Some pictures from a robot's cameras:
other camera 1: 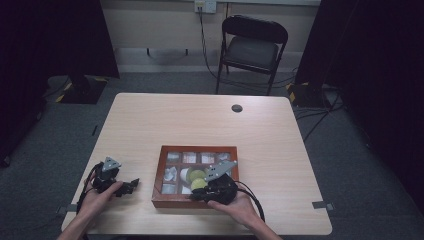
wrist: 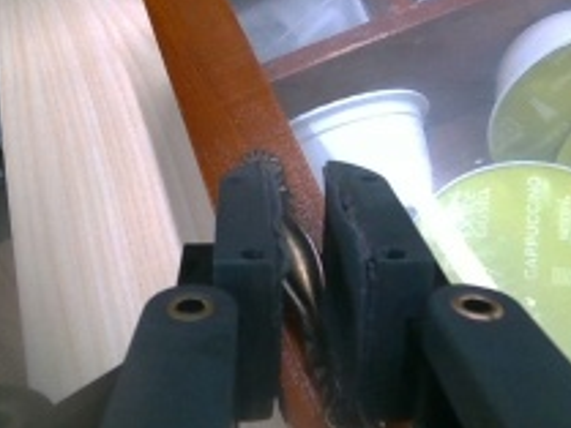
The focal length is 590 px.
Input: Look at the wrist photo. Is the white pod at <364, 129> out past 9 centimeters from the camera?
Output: Yes
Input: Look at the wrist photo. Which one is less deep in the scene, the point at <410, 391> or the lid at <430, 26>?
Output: The nearer one is the point at <410, 391>.
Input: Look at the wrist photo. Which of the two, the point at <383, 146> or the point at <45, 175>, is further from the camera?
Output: The point at <45, 175>, by depth.
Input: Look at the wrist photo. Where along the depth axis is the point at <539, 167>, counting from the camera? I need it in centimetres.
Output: About 13.2 centimeters from the camera.
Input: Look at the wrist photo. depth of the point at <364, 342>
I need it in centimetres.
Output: Close to 8.4 centimeters.
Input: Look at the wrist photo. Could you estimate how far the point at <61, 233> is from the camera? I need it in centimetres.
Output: Roughly 20.5 centimeters.
